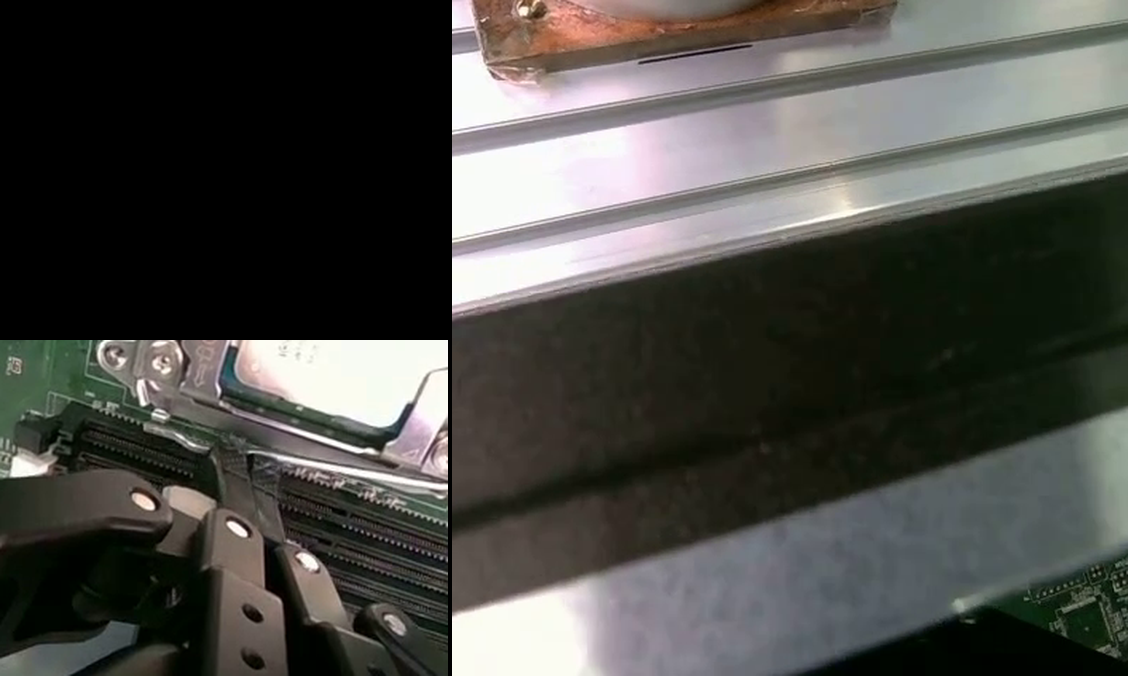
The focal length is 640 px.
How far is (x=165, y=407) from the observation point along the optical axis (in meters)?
0.154

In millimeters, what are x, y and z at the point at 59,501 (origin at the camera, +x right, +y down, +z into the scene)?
(-25, -1, 97)

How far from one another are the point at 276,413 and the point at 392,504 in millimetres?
39

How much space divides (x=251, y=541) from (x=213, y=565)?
0.052 ft

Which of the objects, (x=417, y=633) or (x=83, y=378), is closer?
(x=417, y=633)

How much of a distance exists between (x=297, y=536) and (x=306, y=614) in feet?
0.212

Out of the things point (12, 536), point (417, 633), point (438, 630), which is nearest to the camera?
point (12, 536)

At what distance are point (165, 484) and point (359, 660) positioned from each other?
8.4 cm

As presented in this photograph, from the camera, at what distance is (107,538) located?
0.100m

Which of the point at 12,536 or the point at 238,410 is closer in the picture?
the point at 12,536

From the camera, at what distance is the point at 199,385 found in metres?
0.146

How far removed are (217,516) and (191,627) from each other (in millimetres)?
29

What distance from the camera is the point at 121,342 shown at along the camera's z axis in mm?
150

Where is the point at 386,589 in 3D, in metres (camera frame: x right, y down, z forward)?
(0.044, 0.022, 0.176)

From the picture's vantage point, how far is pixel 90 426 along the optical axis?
15.8 cm

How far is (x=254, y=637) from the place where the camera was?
8.7 cm

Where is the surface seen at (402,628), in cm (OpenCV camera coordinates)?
(3.3, 2.2, 11.7)

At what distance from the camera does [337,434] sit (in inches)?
5.98

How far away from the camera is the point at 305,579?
0.118 metres

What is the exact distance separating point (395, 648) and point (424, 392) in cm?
5.8

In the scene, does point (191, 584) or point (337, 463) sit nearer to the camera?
point (191, 584)

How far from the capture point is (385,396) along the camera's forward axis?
0.460ft

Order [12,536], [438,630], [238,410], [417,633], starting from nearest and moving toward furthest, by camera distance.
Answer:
[12,536]
[417,633]
[238,410]
[438,630]
